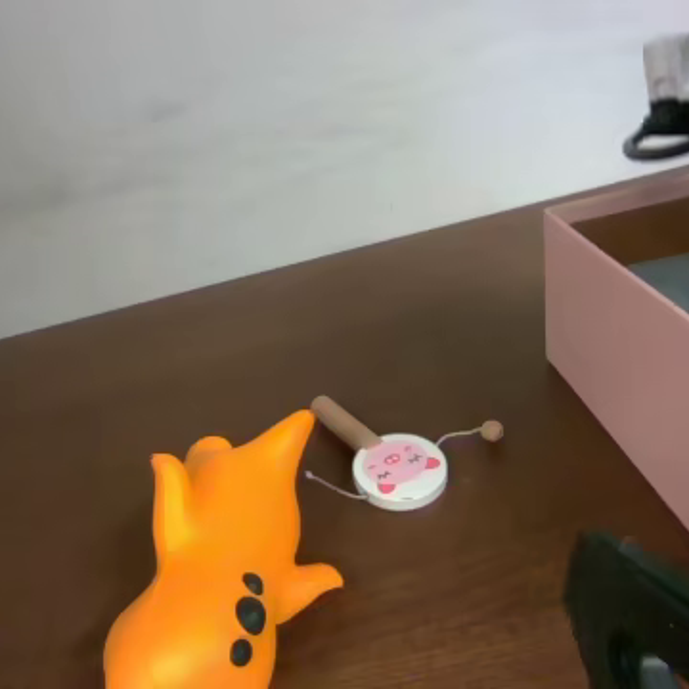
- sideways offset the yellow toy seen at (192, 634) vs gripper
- left 1.1 inches
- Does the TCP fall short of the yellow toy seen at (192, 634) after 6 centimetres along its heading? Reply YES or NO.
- YES
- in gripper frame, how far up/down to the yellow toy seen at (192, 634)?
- down 4.5 inches
